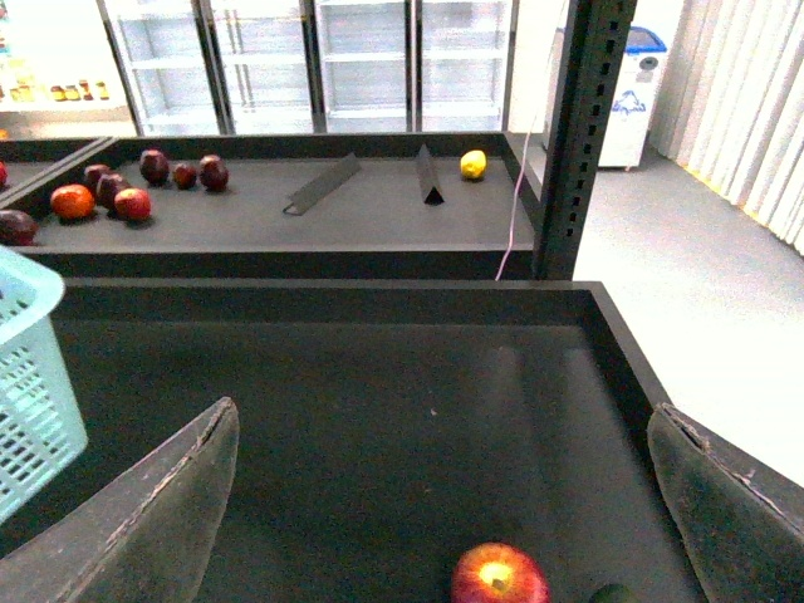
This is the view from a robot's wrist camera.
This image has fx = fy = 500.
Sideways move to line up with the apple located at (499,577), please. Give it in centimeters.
7.1 centimeters right, more or less.
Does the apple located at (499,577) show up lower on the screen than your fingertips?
Yes.
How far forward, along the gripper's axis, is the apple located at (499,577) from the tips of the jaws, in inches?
Something like 6.5 inches.
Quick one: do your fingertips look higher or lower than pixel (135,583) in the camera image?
In the camera image, the fingertips appear higher than pixel (135,583).
